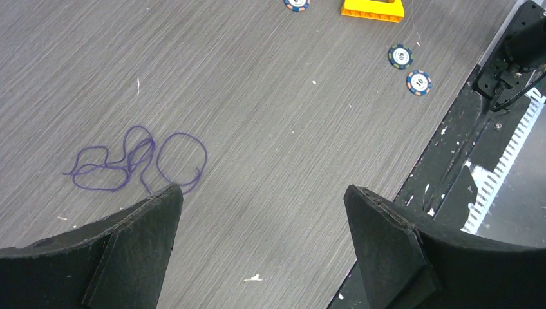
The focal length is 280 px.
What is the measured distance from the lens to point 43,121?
13.56 inches

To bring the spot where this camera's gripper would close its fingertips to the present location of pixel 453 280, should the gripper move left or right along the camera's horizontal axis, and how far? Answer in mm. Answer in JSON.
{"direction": "right", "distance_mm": 45}

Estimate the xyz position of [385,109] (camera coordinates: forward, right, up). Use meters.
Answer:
(0.412, 0.168, 0.068)

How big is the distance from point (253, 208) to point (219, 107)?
0.144 metres

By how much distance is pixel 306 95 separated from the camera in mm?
398

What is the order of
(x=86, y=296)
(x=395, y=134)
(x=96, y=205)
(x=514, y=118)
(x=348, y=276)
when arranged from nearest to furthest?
(x=86, y=296), (x=96, y=205), (x=348, y=276), (x=395, y=134), (x=514, y=118)

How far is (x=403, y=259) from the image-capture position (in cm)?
8.7

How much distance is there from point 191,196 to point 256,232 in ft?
0.313

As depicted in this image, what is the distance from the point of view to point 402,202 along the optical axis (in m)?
0.395

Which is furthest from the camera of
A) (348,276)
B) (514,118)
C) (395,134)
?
(514,118)

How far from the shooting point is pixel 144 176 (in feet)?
1.155

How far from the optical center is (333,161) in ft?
1.277

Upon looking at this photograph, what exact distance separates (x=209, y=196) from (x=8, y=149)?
249 mm

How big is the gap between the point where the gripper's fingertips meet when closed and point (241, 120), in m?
0.243

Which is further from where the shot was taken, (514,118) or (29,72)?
(514,118)

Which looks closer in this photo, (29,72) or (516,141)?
(29,72)

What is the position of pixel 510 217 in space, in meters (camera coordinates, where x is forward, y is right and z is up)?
(0.414, 0.358, -0.094)

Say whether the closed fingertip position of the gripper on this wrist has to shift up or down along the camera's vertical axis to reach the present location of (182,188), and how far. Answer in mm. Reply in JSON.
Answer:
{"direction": "down", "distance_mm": 24}

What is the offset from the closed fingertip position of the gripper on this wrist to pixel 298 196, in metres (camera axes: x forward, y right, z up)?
(0.226, 0.037, -0.037)

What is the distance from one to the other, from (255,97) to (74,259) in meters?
0.340

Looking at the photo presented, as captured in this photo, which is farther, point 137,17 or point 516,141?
point 516,141

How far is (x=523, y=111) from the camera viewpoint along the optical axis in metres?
0.438

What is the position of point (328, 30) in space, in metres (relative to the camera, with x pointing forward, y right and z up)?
(0.417, 0.083, 0.188)

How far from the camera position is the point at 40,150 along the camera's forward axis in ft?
1.113

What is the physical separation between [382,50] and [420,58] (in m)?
0.063

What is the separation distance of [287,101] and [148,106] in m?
0.187

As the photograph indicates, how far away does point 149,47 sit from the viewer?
1.233 feet
